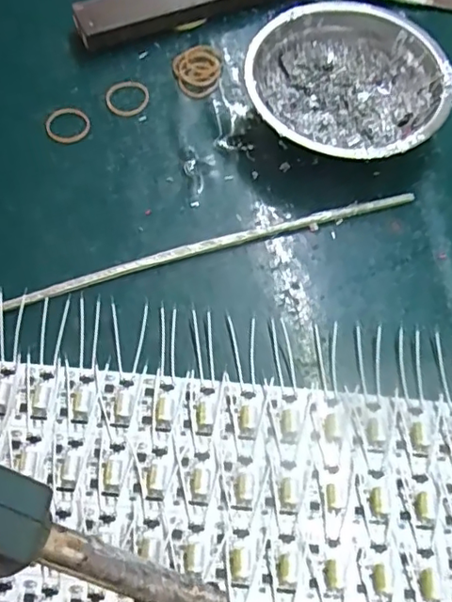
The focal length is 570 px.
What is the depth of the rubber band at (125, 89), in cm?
40.0
